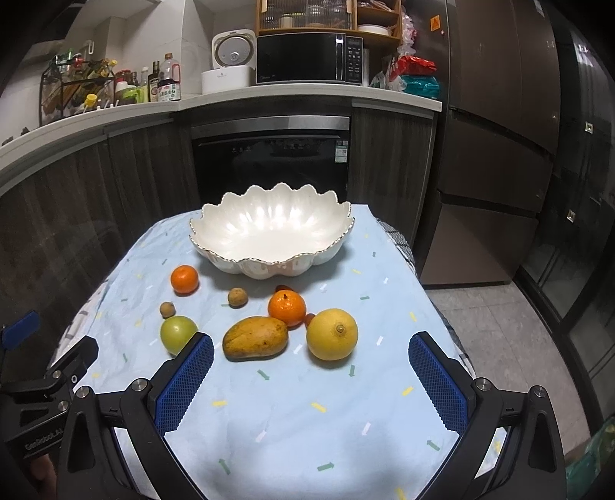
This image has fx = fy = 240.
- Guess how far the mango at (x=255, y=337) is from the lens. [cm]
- Around 23.6 centimeters
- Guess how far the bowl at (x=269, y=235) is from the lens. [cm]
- Around 46.2 centimeters
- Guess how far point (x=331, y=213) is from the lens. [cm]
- Around 45.1 centimeters
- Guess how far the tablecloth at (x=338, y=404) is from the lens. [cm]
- Around 20.2 centimeters
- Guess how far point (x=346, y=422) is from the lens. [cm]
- Around 18.5 centimeters
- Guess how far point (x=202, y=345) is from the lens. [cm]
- Around 9.5 centimeters
